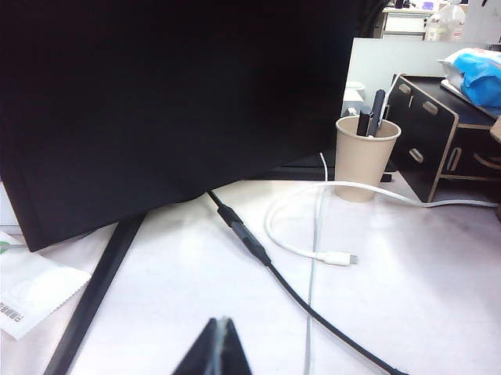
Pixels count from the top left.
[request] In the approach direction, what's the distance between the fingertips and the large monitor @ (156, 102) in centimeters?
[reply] Measured along the approach axis, the fingertips are short of the large monitor @ (156, 102) by 23.0 cm.
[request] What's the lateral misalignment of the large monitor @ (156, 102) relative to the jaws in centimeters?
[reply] Measured left/right from the fingertips, the large monitor @ (156, 102) sits 7.7 cm to the left.
